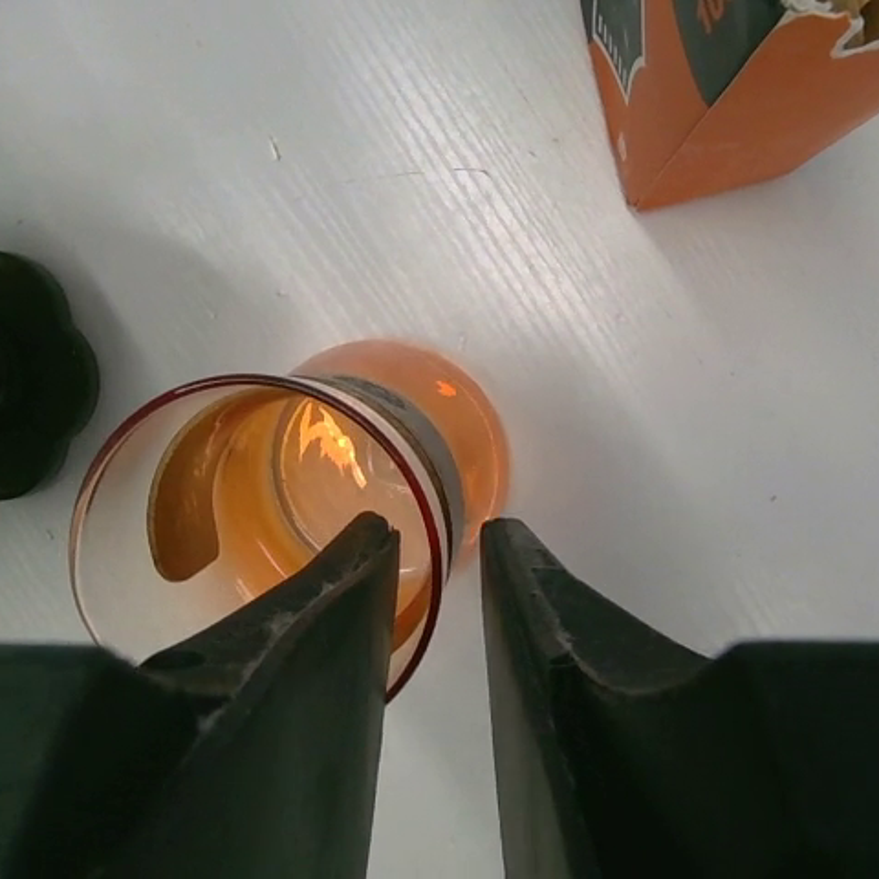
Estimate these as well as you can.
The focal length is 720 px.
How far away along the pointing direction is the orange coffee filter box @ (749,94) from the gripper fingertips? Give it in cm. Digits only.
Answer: 6.0
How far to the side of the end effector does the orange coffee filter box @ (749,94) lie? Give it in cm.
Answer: 6.1 right
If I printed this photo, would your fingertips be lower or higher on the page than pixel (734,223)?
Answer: lower
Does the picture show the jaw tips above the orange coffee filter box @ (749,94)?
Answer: no
